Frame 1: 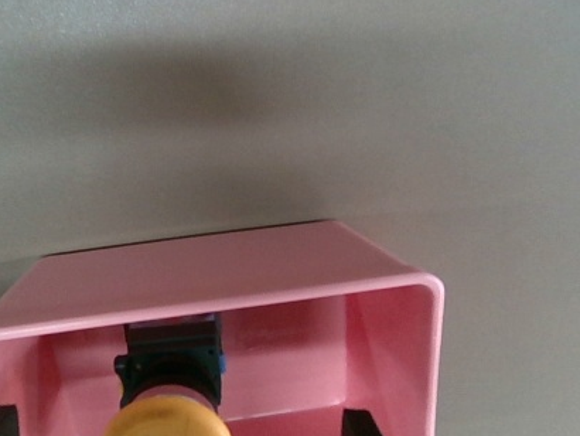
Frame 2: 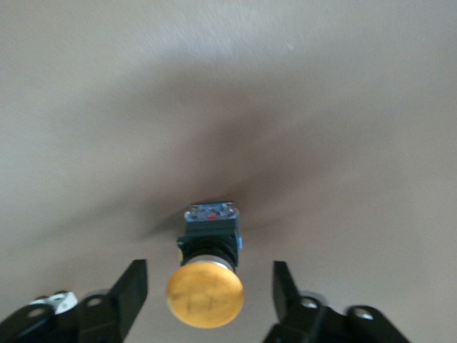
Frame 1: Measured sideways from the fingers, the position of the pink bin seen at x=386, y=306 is 7.1 centimeters right.
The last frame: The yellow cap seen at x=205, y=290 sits 3.7 centimeters from the gripper's fingertips.
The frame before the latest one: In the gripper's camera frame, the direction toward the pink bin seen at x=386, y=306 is up.
